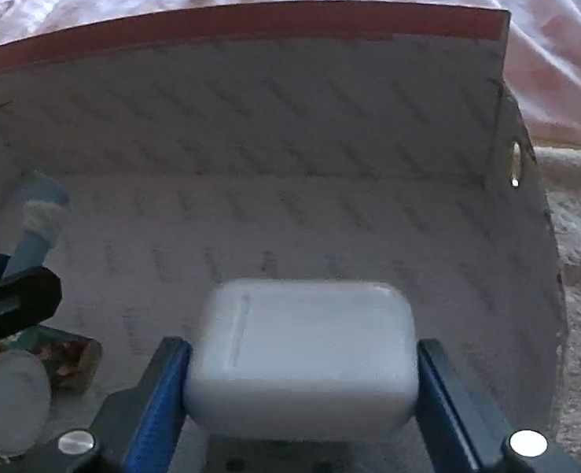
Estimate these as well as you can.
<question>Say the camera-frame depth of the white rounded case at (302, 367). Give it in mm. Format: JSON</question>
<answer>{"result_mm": 103}</answer>
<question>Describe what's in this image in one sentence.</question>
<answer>A gripper with two dark fingers has a white rounded case between them, over an open grey-lined box with a few other small items at the left.</answer>
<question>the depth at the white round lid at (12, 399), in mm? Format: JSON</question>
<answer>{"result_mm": 139}</answer>
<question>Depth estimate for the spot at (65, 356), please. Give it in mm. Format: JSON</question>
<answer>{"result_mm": 169}</answer>
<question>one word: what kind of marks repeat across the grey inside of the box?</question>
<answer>Diagonal</answer>
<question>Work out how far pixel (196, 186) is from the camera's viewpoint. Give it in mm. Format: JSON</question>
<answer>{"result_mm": 237}</answer>
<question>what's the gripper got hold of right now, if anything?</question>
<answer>It has a white rounded case between its two fingers.</answer>
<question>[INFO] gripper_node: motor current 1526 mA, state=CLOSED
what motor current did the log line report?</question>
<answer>The log line reported a motor current of 1526 mA.</answer>
